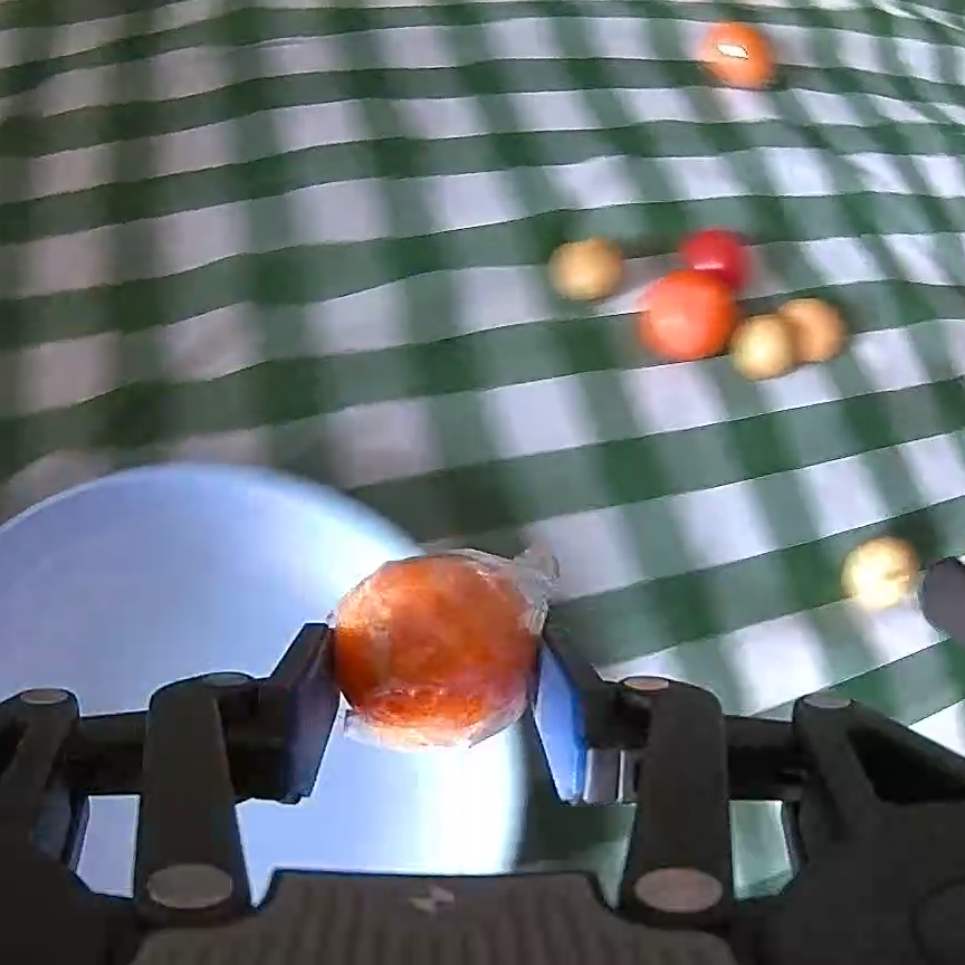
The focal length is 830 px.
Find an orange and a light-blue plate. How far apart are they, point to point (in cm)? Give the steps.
Orange: at (688, 311), depth ≈ 32.4 cm
Light-blue plate: at (130, 583), depth ≈ 26.1 cm
Difference in the image plane ≈ 22.7 cm
Depth difference = 32.4 − 26.1 = 6.3 cm
Distance = √(difference in the image plane² + depth difference²) = √(22.7² + 6.3²) = 23.6 cm
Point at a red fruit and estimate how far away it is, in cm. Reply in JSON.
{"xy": [714, 250], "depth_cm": 34.0}
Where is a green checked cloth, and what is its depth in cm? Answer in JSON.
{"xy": [241, 38], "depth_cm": 40.0}
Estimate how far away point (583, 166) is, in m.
0.380
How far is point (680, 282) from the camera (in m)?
0.327
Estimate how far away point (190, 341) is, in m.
0.316
